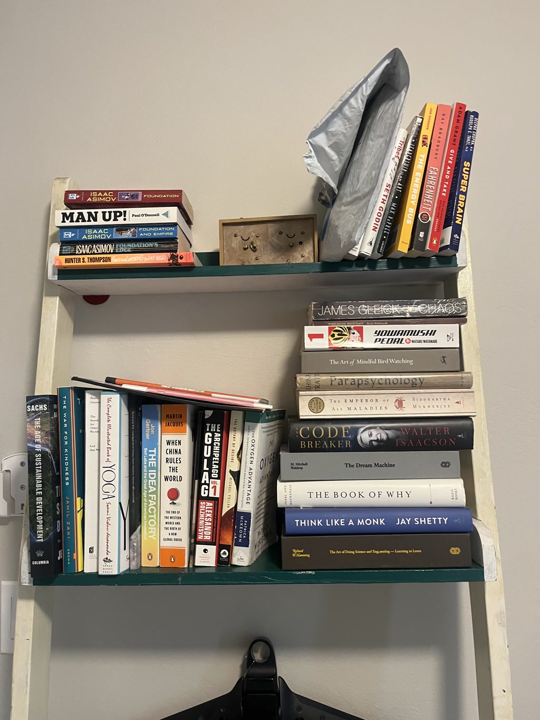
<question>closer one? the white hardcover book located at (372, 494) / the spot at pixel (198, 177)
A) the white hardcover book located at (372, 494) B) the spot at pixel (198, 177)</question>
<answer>A</answer>
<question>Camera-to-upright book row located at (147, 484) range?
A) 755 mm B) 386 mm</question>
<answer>A</answer>
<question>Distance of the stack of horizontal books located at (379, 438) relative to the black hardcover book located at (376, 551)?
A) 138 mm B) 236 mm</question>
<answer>A</answer>
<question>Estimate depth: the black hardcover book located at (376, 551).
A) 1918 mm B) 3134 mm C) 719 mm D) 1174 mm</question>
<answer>C</answer>
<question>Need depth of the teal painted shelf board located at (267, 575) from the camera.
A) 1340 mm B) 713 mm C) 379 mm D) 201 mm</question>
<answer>B</answer>
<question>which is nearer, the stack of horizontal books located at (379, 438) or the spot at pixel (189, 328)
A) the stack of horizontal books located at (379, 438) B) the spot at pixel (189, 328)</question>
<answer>A</answer>
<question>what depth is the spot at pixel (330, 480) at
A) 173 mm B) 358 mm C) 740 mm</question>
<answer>C</answer>
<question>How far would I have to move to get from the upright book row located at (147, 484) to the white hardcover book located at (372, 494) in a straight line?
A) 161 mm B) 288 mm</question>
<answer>B</answer>
